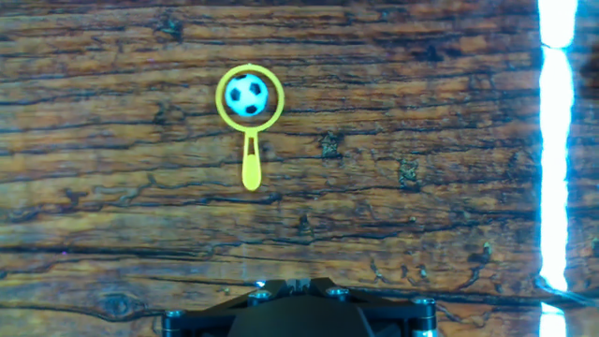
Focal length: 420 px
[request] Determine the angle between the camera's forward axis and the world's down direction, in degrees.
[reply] About 2 degrees.
